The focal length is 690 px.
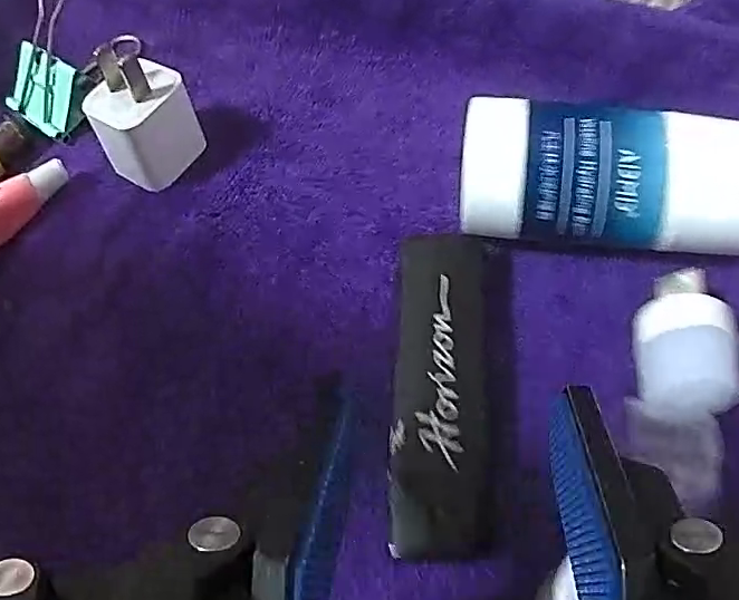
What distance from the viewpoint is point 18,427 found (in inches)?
6.63

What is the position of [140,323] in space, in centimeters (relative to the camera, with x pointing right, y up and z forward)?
(-6.3, -0.7, 18.1)

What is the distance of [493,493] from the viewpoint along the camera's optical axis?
0.14m

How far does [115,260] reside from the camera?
0.631ft

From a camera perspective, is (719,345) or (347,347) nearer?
(719,345)

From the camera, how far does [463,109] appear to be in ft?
0.67

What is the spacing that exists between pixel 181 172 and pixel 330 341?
0.255 ft

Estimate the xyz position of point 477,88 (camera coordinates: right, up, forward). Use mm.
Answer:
(33, 65, 204)

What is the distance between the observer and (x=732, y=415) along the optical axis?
0.15 m

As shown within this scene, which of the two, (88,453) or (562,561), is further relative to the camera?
(88,453)

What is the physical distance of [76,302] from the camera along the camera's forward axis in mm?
187

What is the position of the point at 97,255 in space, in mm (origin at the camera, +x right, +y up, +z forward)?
(-82, 12, 194)

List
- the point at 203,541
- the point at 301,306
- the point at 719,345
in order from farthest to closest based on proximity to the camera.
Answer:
the point at 301,306 → the point at 719,345 → the point at 203,541

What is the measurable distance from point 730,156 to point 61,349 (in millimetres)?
182

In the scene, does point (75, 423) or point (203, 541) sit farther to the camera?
point (75, 423)

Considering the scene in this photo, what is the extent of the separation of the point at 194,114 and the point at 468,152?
108 millimetres

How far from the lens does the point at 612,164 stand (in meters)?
0.15

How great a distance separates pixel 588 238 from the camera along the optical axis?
160mm

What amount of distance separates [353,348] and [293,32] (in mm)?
118

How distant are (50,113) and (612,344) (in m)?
0.20

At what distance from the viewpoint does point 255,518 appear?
86 mm

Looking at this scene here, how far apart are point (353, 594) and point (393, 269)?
0.273ft

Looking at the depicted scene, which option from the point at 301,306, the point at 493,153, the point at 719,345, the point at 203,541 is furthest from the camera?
the point at 301,306
